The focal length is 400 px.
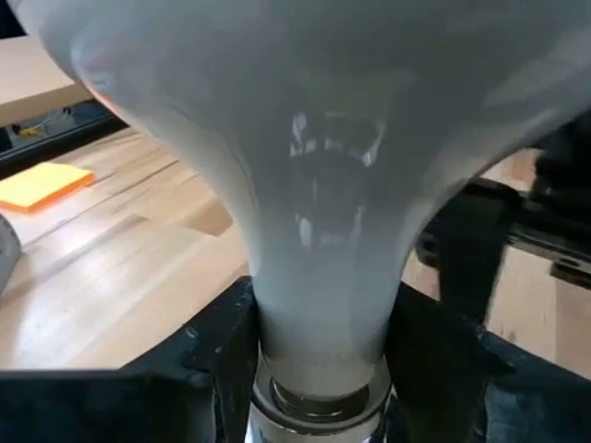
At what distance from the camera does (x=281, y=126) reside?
0.167ft

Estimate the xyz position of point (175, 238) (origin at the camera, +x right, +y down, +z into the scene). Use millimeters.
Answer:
(-92, 13, 299)

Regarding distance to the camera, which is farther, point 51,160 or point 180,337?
point 51,160

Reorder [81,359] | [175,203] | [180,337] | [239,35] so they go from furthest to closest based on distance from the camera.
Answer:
[175,203] → [81,359] → [180,337] → [239,35]

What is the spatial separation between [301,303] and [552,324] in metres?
0.207

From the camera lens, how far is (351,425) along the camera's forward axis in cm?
9.1

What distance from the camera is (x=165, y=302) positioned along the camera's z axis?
24.0 centimetres

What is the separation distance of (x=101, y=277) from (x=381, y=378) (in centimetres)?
22.2

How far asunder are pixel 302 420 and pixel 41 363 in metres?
0.177

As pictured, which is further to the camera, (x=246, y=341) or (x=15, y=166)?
(x=15, y=166)

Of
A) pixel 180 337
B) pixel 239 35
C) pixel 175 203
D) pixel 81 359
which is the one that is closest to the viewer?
pixel 239 35

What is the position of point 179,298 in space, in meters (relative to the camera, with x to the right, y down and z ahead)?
(-0.073, 0.048, 0.244)

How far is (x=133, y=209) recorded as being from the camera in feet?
1.101

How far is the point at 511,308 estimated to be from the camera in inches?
9.17

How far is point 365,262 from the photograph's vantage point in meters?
0.068

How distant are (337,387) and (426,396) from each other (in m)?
0.020

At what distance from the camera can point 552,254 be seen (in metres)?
0.141

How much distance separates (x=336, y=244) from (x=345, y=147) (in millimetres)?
18

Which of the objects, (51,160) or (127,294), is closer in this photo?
(127,294)

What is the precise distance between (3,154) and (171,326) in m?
0.327

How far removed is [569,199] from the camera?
0.426ft

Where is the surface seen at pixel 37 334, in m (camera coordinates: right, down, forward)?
(-0.148, 0.064, 0.218)

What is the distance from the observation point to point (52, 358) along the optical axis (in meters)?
0.204
